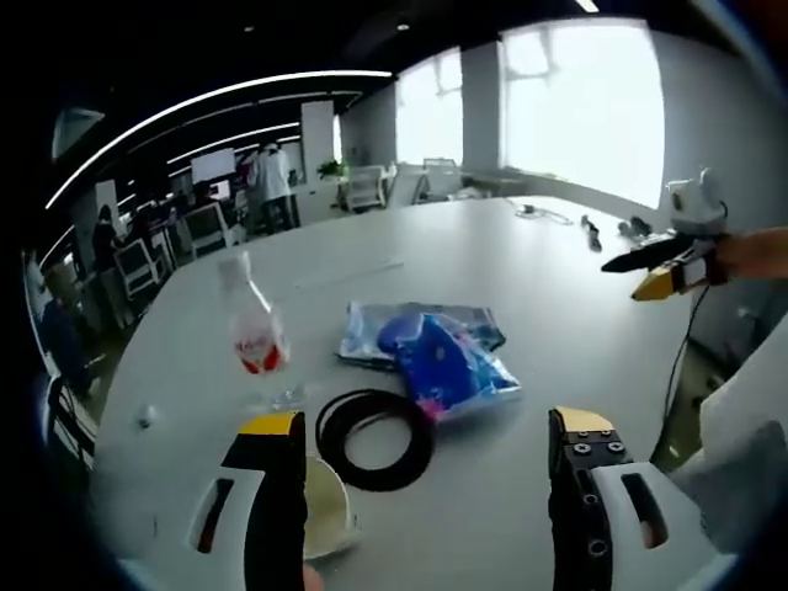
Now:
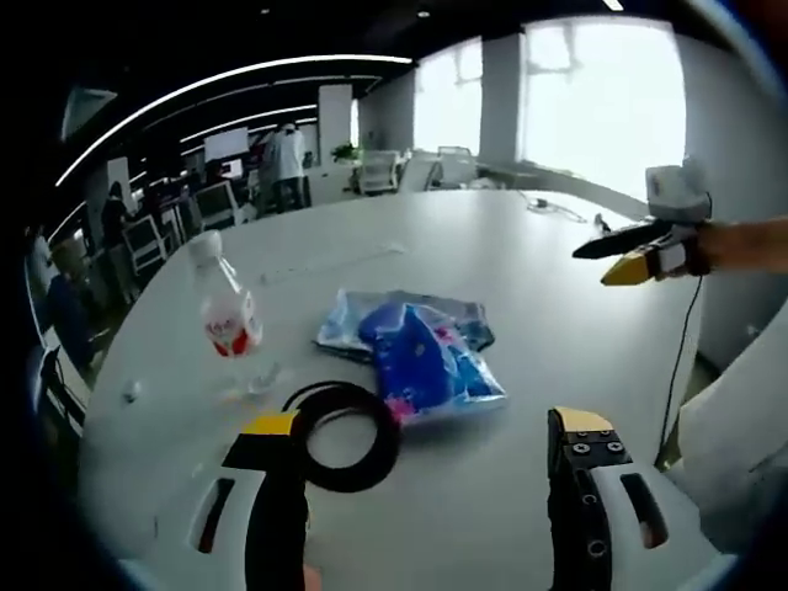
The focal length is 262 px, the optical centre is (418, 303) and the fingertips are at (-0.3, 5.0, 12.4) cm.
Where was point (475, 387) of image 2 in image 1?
[495, 381]
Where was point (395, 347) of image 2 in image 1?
[416, 354]
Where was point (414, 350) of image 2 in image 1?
[435, 354]
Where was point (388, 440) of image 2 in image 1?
[423, 439]
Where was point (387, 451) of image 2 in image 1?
[422, 450]
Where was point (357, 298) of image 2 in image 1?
[372, 311]
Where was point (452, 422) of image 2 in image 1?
[474, 417]
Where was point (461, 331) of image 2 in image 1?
[473, 335]
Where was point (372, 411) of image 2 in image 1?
[404, 414]
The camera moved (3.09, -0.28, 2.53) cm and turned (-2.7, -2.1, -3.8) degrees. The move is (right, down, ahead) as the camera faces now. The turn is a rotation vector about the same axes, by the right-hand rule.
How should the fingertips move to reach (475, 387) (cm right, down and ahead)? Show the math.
Match in image 1: (495, 381)
Lens distortion: too large to triangulate
Depth ~ 23.3 cm
Right of the camera ~ 5.4 cm
Down from the camera ~ 7.9 cm
From the fingertips = (right, down, depth) - fingertips = (5.4, 7.9, 23.3) - (-0.3, 5.0, 12.4) = (5.7, 2.9, 10.9) cm
Between the fingers? no
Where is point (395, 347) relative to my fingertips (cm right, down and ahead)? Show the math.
Match in image 1: (416, 354)
Lens distortion: small
Corrected for the turn = (416, 354) rotated by (2.7, 2.1, 3.8) degrees = (423, 341)
Shift in x = 423 - 395 = 28 px
Pixels from centre = 423 - 418 = 5 px
Depth = (focal length * move right - pixels from centre * move ahead) / shift = (262 * 3.09 - 5 * 2.53) / 28 = (809.58 - 12.65) / 28 = 796.93 / 28 = 28.5 cm
Right of the camera = (x - centre x) * depth / focal length = (395 - 418) * 28.5 / 262 = -2.5 cm
Down from the camera = (y - centre y) * depth / focal length = (347 - 303) * 28.5 / 262 = 4.8 cm
From the fingertips = (right, down, depth) - fingertips = (-2.5, 4.8, 28.5) - (-0.3, 5.0, 12.4) = (-2.2, -0.2, 16.1) cm
Between the fingers? no
